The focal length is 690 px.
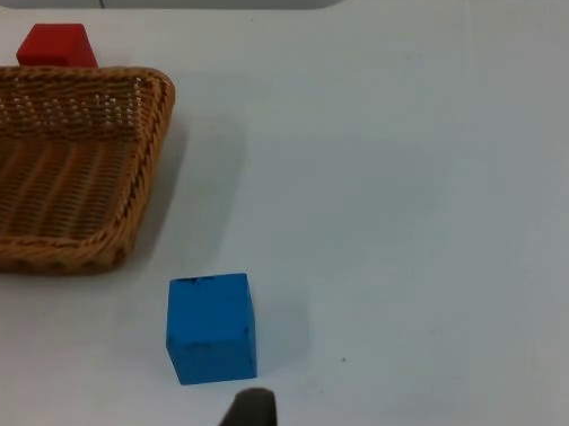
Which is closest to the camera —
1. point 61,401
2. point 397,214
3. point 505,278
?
point 61,401

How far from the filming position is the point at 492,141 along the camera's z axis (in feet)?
1.86

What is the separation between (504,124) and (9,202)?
0.40m

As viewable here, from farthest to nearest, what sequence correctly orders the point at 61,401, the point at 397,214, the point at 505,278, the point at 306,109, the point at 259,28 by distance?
the point at 259,28 → the point at 306,109 → the point at 397,214 → the point at 505,278 → the point at 61,401

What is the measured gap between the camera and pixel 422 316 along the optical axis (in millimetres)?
452

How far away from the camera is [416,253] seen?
0.49 m

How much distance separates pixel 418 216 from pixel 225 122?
0.20m

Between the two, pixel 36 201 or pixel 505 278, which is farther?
pixel 36 201

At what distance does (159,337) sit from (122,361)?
0.03 m

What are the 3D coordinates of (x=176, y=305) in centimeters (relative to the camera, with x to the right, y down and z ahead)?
(-6.5, 5.7, 41.6)

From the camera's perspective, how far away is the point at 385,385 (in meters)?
0.42

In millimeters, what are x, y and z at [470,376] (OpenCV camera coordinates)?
(114, 101, 417)

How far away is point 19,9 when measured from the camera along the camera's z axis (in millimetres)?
785

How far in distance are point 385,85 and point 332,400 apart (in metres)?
0.33

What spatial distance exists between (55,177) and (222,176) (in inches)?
5.21

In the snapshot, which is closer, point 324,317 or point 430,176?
point 324,317

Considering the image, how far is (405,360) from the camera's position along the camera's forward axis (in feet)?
1.41

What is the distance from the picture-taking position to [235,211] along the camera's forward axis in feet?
1.76

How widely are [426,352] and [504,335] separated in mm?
52

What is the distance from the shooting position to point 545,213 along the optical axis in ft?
1.66

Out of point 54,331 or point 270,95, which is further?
point 270,95

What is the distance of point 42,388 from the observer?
44.0 centimetres

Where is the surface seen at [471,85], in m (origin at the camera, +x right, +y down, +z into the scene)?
(0.168, -0.115, 0.623)
